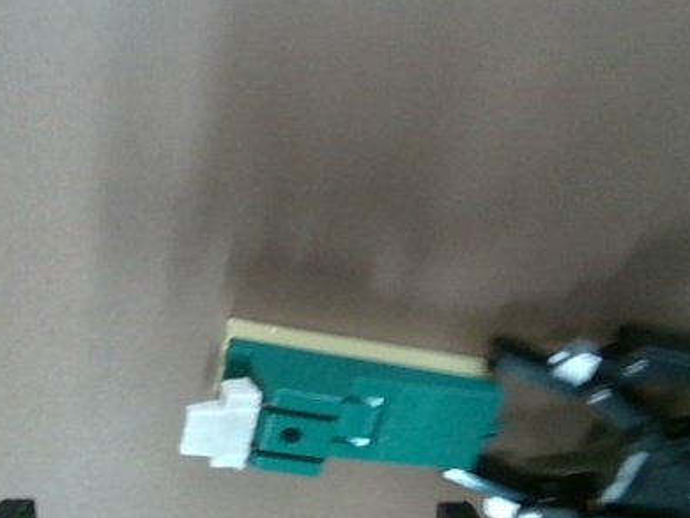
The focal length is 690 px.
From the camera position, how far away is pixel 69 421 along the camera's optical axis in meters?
0.30

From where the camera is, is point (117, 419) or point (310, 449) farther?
point (117, 419)

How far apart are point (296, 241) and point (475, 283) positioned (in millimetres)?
80

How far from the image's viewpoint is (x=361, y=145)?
268mm

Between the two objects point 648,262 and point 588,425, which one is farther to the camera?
point 588,425

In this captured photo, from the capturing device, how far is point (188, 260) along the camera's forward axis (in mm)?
276

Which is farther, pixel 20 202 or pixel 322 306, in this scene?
pixel 322 306

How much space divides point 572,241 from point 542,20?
0.09 metres

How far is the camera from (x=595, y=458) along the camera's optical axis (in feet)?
1.18

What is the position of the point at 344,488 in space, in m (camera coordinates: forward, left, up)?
(0.341, 0.001, -0.115)

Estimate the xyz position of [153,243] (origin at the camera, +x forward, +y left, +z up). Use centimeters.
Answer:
(27.0, 7.8, 0.6)

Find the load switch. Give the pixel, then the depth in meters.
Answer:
(370, 419), 0.286 meters

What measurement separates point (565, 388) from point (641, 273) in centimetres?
6.1

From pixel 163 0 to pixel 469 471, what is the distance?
9.24 inches

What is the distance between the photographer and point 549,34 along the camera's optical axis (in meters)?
0.26

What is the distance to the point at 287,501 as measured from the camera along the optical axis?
0.34 m

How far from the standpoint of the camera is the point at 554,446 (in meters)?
0.35

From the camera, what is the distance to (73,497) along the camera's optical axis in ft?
1.04
